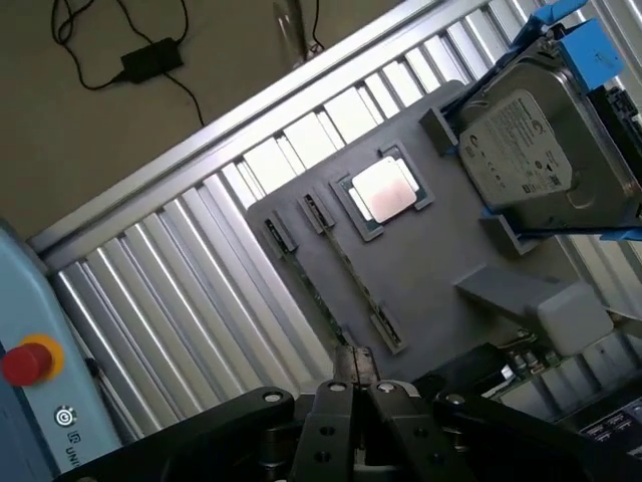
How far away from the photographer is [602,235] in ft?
0.68

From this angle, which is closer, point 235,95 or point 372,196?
point 372,196

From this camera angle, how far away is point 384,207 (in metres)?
0.31

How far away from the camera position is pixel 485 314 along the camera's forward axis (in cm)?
32.4

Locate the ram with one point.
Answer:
(312,294)

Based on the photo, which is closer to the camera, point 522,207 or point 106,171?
point 522,207

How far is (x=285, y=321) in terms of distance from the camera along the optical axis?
1.114ft

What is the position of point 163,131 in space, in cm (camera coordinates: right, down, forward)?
(-47.5, -34.7, 118.9)

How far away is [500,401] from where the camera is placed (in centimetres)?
34.1

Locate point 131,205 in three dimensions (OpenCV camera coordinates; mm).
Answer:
(-162, -35, 339)

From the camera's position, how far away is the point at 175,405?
0.34 m

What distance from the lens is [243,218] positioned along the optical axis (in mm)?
337

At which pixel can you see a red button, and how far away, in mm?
(24,363), 280 mm

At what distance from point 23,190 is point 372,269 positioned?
1327mm

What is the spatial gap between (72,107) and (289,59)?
68.2 cm

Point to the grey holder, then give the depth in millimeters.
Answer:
(441, 261), 323 millimeters

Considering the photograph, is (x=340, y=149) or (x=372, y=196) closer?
(x=372, y=196)

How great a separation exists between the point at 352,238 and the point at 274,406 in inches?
9.23

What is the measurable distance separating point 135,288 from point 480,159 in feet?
0.98

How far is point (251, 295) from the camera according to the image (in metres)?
0.34

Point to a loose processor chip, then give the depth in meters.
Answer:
[382,189], 0.309 meters
